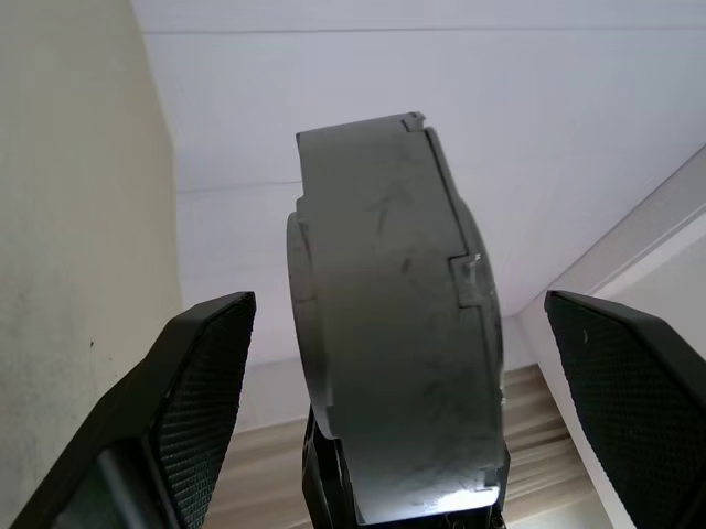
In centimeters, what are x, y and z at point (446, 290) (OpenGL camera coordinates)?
(1.7, -0.4, -8.2)

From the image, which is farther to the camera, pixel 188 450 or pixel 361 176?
pixel 361 176

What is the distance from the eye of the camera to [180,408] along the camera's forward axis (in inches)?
2.58

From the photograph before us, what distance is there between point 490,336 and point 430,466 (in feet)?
0.09

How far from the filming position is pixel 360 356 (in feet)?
0.26

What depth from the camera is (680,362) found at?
0.223 ft

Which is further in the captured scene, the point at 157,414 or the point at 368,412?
the point at 368,412

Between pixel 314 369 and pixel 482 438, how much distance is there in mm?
35

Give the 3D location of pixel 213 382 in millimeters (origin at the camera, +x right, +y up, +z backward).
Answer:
(-25, -21, -77)

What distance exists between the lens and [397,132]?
10.4 centimetres

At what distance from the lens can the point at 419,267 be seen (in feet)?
0.28

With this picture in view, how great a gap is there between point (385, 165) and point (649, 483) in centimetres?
7.6

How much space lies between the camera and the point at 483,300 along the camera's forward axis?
81mm

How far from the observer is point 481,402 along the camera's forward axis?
82 mm

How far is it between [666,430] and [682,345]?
0.01m

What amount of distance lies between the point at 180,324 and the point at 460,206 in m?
0.06

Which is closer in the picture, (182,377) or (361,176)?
(182,377)

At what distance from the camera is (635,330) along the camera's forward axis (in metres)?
0.07

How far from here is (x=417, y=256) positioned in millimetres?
85

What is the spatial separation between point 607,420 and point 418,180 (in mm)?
58

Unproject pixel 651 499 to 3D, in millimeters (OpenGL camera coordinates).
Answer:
(48, -38, -71)
